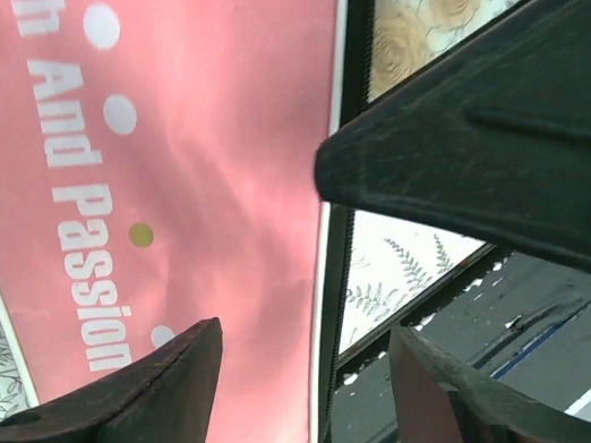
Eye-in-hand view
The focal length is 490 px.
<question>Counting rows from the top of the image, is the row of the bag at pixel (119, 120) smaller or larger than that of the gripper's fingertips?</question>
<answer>smaller</answer>
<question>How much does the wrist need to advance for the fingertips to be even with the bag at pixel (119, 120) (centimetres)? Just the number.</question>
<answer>5.9</answer>
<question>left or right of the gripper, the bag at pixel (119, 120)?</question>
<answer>left</answer>
